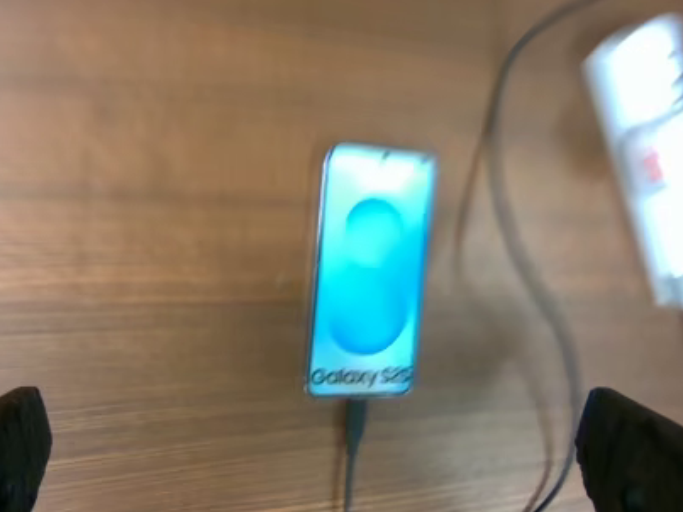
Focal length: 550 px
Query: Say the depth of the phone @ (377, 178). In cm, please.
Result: roughly 32.5cm
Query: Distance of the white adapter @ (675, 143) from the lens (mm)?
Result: roughly 346mm
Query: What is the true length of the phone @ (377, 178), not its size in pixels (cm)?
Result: roughly 14.8cm
